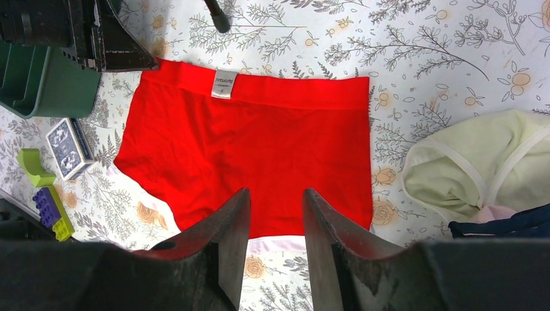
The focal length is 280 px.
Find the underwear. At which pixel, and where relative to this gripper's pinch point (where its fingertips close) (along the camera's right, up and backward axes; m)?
(259, 143), offset (-0.021, 0.037, -0.195)

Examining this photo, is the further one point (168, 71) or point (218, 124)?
point (168, 71)

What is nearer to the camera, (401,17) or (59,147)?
(401,17)

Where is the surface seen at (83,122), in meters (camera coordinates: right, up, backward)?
(-0.328, 0.062, -0.469)

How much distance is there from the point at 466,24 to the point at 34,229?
28.36 inches

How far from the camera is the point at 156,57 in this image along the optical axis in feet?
1.333

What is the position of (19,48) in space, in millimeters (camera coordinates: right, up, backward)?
(-402, 172, -433)

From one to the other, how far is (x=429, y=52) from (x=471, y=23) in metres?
0.042

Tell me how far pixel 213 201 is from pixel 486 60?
33.2cm

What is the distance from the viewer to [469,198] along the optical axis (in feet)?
0.845

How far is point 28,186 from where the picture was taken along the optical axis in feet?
1.741

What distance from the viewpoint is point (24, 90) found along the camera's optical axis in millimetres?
457

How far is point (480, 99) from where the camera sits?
0.863 ft

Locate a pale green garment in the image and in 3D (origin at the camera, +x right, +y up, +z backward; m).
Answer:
(467, 162), at (0.171, -0.004, -0.251)

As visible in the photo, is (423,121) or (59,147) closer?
(423,121)

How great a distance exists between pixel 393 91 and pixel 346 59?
0.061 meters

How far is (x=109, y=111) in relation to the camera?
1.462 feet

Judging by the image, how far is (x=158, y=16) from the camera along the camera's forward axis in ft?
1.323

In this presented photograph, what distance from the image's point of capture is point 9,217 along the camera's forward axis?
21.09 inches
